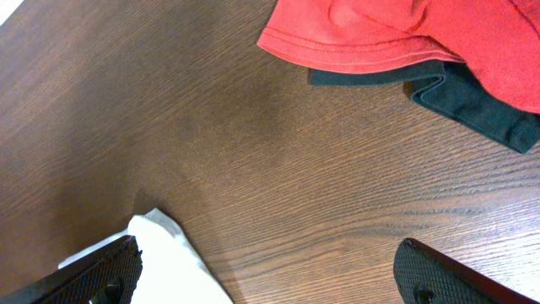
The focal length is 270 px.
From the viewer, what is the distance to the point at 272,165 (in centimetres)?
24.0

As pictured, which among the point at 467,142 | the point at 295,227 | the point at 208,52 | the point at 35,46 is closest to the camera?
the point at 467,142

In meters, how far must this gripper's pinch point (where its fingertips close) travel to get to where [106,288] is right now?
0.049

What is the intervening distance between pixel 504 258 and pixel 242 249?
0.644 feet

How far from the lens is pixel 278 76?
0.234 metres

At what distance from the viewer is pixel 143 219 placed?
281 millimetres

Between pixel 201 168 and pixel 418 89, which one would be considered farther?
pixel 201 168

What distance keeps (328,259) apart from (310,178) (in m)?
0.068

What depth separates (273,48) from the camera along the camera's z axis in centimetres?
22.8

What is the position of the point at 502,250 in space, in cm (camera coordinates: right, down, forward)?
(15.7, 6.6, 18.1)

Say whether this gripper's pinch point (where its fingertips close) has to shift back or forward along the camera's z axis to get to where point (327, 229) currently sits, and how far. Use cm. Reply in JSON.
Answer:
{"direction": "forward", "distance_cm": 12.9}

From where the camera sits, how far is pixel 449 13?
171 millimetres

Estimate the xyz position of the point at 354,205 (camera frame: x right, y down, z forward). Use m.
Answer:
(0.069, 0.043, 0.215)

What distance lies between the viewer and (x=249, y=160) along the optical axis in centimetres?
24.8

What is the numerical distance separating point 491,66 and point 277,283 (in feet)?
0.737

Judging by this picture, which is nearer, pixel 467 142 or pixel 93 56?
pixel 467 142

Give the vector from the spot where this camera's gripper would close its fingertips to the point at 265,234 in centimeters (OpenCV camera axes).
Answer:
(-0.2, 4.0, 15.0)

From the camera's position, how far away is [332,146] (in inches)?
8.67

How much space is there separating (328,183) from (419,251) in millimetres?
141

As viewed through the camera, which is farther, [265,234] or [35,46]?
[35,46]

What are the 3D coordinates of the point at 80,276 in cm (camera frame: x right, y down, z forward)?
(-4.5, 3.0, 6.5)

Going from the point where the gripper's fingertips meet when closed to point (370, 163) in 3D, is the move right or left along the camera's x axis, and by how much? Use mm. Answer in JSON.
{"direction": "right", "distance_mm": 79}

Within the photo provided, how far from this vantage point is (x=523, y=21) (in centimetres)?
15.7

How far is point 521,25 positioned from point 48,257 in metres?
0.531

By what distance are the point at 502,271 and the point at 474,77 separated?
13.1 cm

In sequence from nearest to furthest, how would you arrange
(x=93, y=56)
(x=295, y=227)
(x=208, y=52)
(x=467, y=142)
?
(x=467, y=142) → (x=295, y=227) → (x=208, y=52) → (x=93, y=56)

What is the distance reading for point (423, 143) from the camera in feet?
0.643
